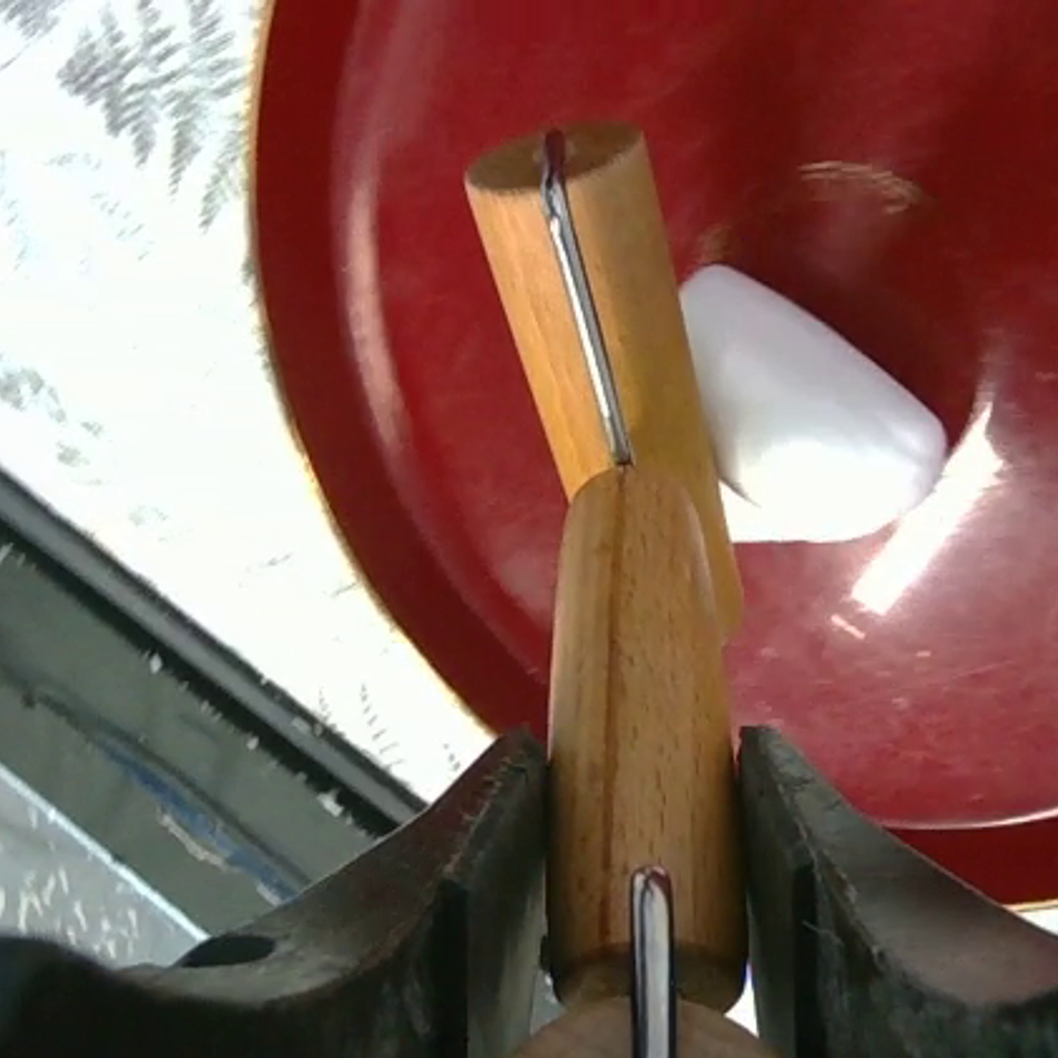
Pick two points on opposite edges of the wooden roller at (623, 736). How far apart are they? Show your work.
Physical size ≈ 2.3 cm
Opposite edges: (551, 736), (730, 736)
Apparent size = 730 - 551 = 179 px
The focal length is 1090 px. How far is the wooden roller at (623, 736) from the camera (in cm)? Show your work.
Depth = focal length × physical size / apparent size = 1090 × 2.3 / 179 = 14.0 cm
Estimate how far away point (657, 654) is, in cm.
14.3
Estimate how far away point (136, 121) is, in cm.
31.5
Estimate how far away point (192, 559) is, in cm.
38.3
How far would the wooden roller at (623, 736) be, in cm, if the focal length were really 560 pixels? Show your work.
Depth = focal length × physical size / apparent size = 560 × 2.3 / 179 = 7.2 cm
